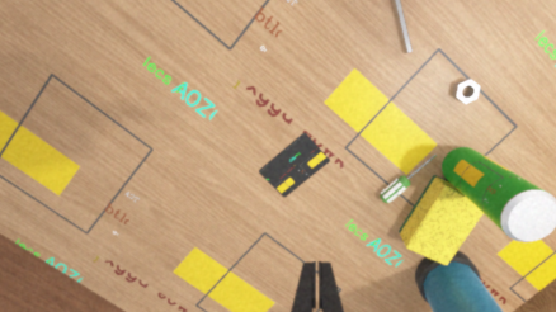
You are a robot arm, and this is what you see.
gripper move toward the driver bit seen at (401, 23):
right: 10.2 cm, up: 12.5 cm, forward: 24.3 cm
fingertips to the surface at (254, 160):
26.7 cm
jaw tip to the can seen at (502, 194) distance:
21.9 cm
fingertip approach distance the nut seen at (471, 91):
24.2 cm
the screwdriver seen at (399, 185) horizontal side vs hand:
right
the nut seen at (471, 91) vert. offset from the tool axis, wrist cam:
up: 4.4 cm
fingertips to the card seen at (293, 165):
25.5 cm
